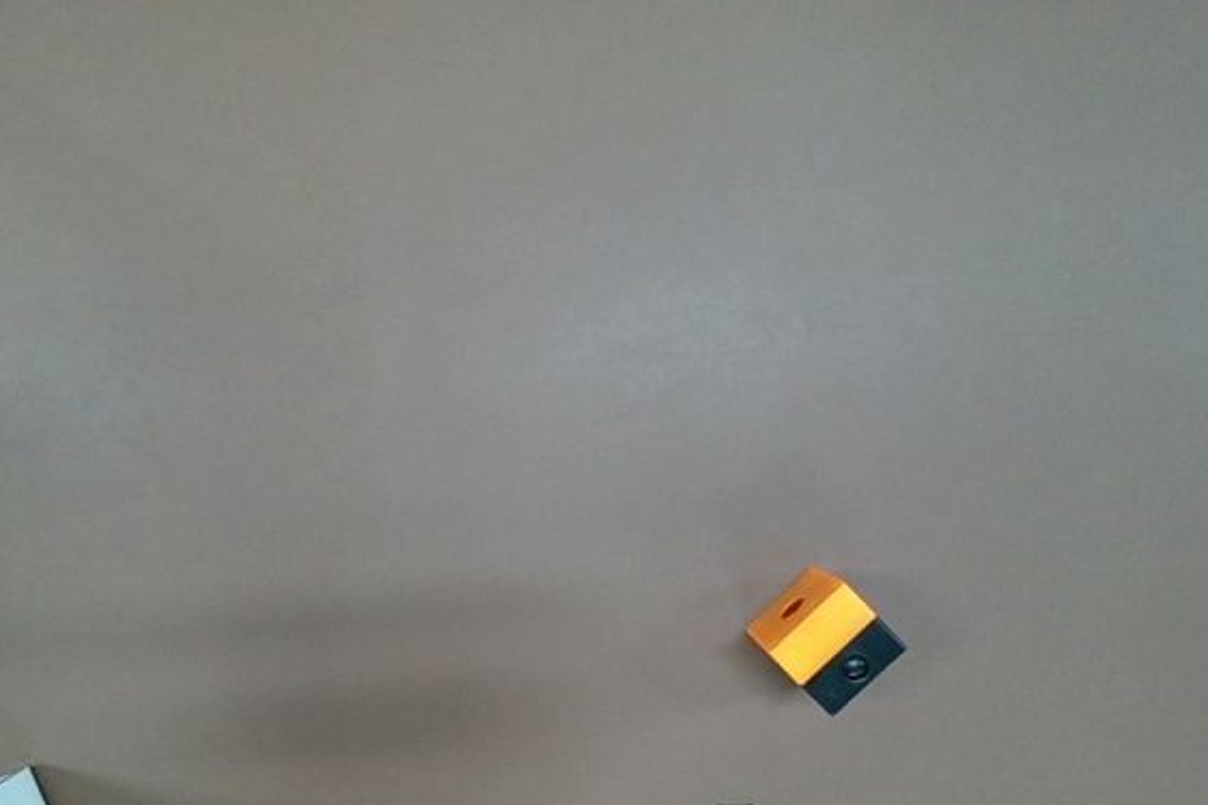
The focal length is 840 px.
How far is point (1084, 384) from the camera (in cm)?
61.9
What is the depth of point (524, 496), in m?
0.643
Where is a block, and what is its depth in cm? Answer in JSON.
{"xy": [819, 629], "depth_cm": 57.0}
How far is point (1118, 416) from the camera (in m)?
0.620
